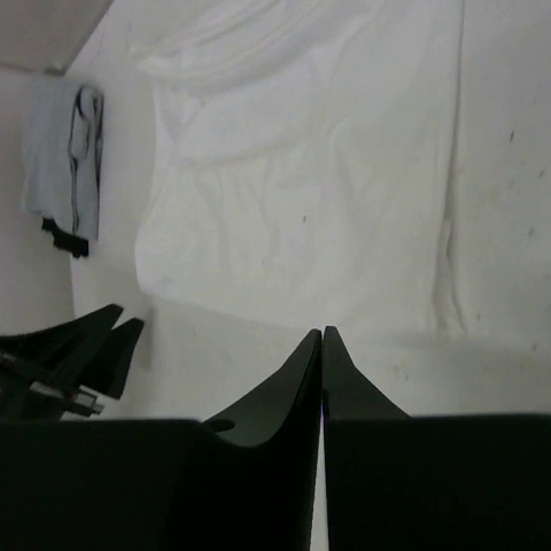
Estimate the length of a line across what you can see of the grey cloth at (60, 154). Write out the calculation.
Physical span ≈ 18.4 cm
Edges: (58, 227), (64, 78)
Apparent span = √((64 - 58)² + (227 - 78)²) = 149 px
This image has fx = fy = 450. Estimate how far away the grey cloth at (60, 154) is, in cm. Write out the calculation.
Distance = focal length · physical span / apparent span = 450 · 18.4 / 149 = 55.6 cm
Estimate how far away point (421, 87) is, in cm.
21.4
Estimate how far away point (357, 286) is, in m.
0.252
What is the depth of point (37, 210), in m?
0.608
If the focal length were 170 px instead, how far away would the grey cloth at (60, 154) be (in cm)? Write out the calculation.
Distance = focal length · physical span / apparent span = 170 · 18.4 / 149 = 21.0 cm
